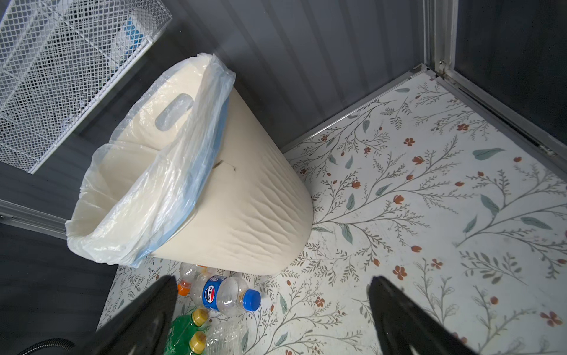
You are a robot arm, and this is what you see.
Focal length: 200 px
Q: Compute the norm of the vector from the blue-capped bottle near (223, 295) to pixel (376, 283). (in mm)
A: about 343 mm
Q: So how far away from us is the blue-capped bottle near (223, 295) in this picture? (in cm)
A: about 36.1 cm
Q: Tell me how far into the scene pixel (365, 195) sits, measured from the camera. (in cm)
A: about 36.0 cm
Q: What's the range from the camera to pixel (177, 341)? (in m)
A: about 0.393 m
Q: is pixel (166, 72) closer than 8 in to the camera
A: no
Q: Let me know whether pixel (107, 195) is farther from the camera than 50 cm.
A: no
